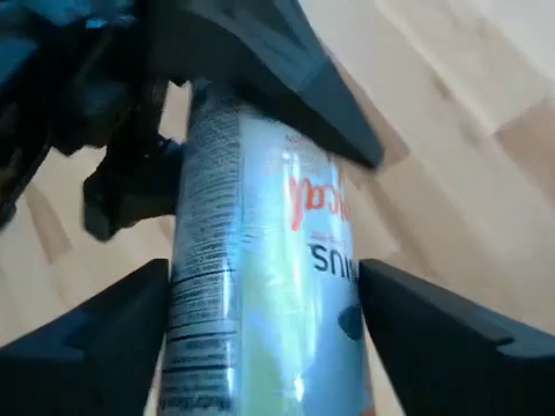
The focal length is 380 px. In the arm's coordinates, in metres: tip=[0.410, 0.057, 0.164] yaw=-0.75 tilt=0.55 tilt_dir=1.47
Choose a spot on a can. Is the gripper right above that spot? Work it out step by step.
Can: pixel (264, 339)
Spot straight below the gripper: (268, 272)
Error right in the image ~ 0.006 m
Error up in the image ~ -0.012 m
Image right, in the arm's axes = (cos(yaw), sin(yaw)) = (cos(-0.75), sin(-0.75)) = (0.732, -0.682)
Image up, in the arm's axes = (-sin(yaw), cos(yaw)) = (0.682, 0.732)
Move = error right * image right + error up * image up = 0.006 * (0.732, -0.682) + (-0.012) * (0.682, 0.732) = (-0.004, -0.013) m
New position = tip + move = (0.410, 0.057) + (-0.004, -0.013) = (0.406, 0.044) m
Length of the move = sqrt((-0.004)**2 + (-0.013)**2) = 0.014 m
Lined up (within 0.02 m)? 0.014 < 0.02, so yes
